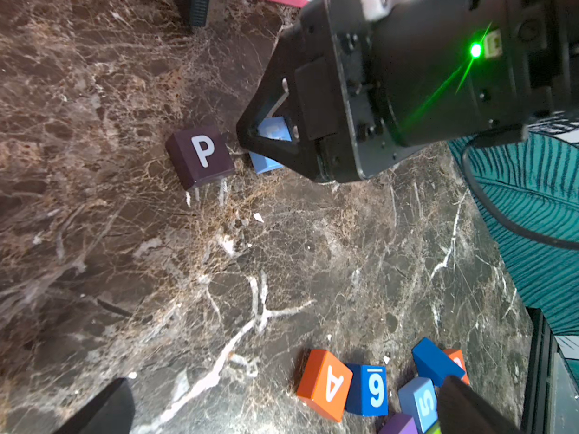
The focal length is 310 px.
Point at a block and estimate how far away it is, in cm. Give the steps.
Position in the image: (324, 387)
Edges: (302, 376), (349, 391)
Size in pixels = √((349 - 302)² + (391 - 376)²) = 49 px
Actual size ≈ 3.3 cm
Distance = focal length · actual size / size in pixels = 310 · 3.3 / 49 = 20.9 cm
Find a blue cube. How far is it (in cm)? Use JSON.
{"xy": [435, 366], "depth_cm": 27.3}
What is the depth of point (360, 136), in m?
0.116
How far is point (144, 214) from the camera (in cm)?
16.6
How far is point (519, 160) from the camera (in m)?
0.451
